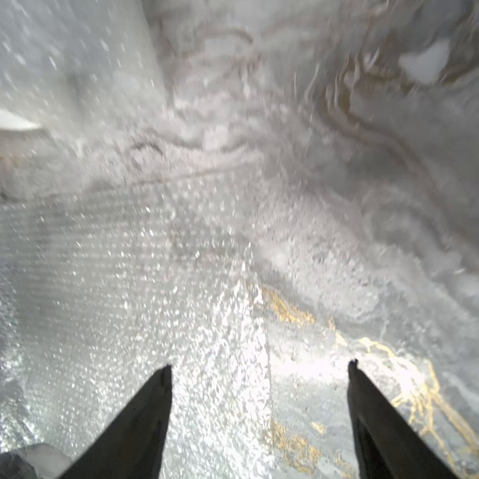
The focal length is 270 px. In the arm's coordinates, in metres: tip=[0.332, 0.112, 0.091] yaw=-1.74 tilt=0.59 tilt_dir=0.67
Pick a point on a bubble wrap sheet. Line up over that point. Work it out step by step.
Bubble wrap sheet: at (121, 290)
Going straight down, the gripper lands at: (324, 311)
Error right in the picture ≈ -0.196 m
Error up in the picture ≈ -0.012 m (measured parallel to the ground, though from here the point appears above the landing spot)
Picture right, in the arm's axes = (cos(yaw), sin(yaw)) = (cos(-1.74), sin(-1.74)) = (-0.168, -0.986)
Picture up, in the arm's axes = (-sin(yaw), cos(yaw)) = (0.986, -0.168)
Move = error right × picture right + error up × picture up = -0.196 × (-0.168, -0.986) + (-0.012) × (0.986, -0.168) = (0.021, 0.195) m
New position = tip + move = (0.332, 0.112) + (0.021, 0.195) = (0.353, 0.307) m
Distance to move = √(0.021² + 0.195²) = 0.196 m
Lined up to begin with (within 0.02 m)? 0.196 ≥ 0.02, so no
